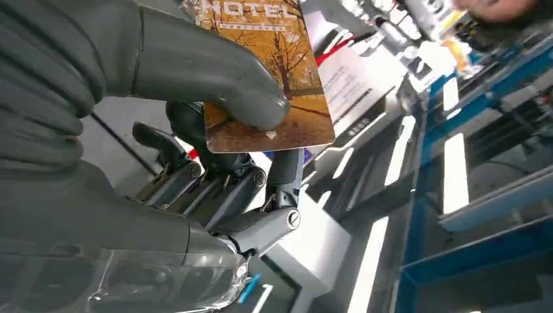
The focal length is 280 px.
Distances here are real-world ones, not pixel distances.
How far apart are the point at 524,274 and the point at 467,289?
34.1 cm

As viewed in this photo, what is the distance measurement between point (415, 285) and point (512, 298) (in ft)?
2.222

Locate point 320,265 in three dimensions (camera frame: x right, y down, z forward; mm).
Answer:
(534, 1325, 3482)

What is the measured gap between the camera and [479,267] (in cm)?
193.2

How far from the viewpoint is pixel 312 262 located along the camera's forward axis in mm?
3452

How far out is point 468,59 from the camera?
65.47 inches

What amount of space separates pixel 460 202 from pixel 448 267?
675 mm

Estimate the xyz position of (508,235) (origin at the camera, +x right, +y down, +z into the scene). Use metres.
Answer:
(1.446, 0.481, 1.740)

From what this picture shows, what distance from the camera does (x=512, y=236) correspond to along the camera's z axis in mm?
1732

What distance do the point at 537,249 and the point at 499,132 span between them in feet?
5.755

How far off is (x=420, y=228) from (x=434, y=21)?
1871 mm

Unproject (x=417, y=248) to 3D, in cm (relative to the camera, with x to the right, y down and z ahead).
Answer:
(123.6, 79.1, 247.8)

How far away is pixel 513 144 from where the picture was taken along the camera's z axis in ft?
9.091

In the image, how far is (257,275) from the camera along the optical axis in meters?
3.801

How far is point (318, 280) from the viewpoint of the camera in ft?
11.170

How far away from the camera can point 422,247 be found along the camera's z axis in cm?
251.6

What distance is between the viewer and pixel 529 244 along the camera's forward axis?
170.9 centimetres
